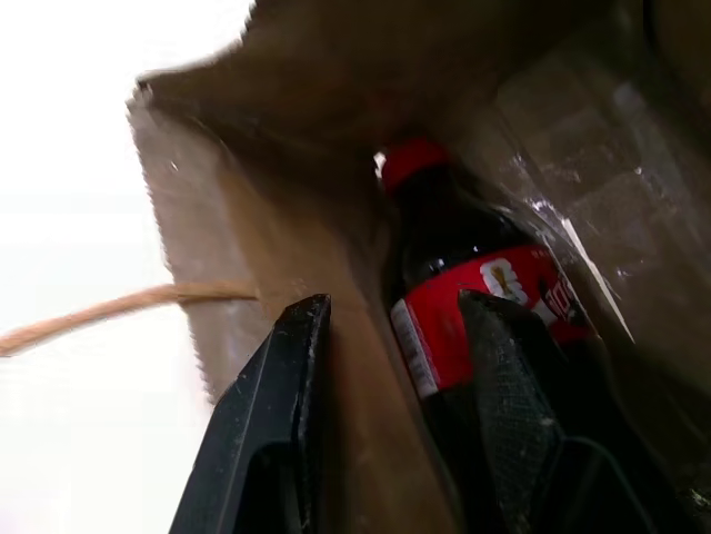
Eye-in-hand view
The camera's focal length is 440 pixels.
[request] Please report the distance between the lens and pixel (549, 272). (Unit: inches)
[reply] 4.4 in from the camera.
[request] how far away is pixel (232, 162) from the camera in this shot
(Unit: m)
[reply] It's roughly 0.104 m from the lens.
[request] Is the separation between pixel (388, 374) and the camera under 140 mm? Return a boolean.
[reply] true
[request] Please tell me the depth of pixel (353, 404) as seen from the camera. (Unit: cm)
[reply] Pixel (353, 404) sits about 8.5 cm away.
